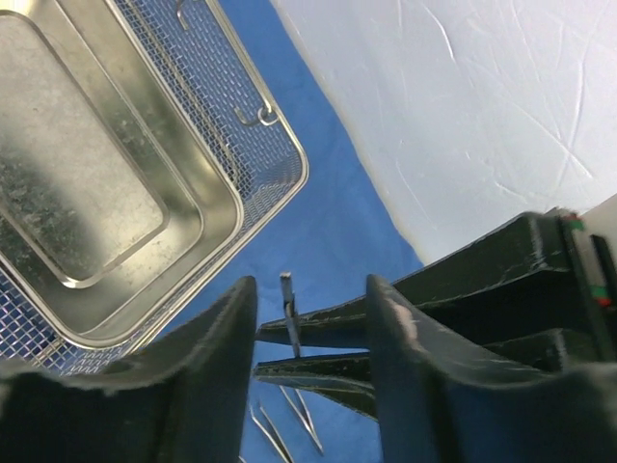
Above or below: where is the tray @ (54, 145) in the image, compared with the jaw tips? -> above
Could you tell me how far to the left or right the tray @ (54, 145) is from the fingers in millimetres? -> 170 to the left
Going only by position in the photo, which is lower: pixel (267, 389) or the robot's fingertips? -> pixel (267, 389)
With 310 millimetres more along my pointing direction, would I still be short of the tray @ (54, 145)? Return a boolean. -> false
